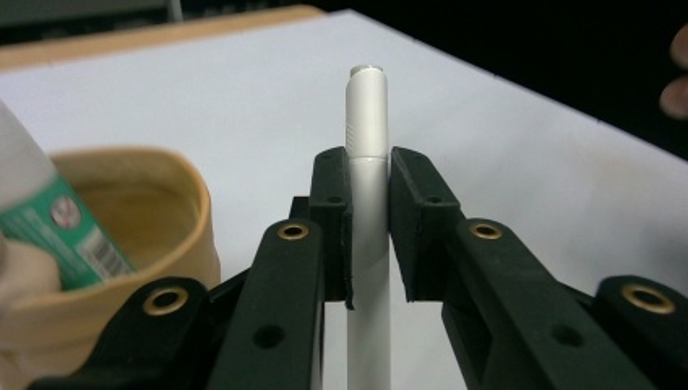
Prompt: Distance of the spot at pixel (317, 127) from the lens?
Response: I'd say 30.9cm.

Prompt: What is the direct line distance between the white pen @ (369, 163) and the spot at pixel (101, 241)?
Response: Looks like 10.0cm.

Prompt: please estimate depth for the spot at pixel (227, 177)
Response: Looks like 24.7cm.

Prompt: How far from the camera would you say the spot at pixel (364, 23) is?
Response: About 52.9cm from the camera.

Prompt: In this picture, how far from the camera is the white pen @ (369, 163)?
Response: The white pen @ (369, 163) sits about 11.1cm away.

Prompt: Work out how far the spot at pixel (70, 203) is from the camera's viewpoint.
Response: Estimated at 11.7cm.

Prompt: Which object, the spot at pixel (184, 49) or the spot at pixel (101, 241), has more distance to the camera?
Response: I'd go with the spot at pixel (184, 49).

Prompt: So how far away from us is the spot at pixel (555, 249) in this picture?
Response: Maybe 24.0cm.

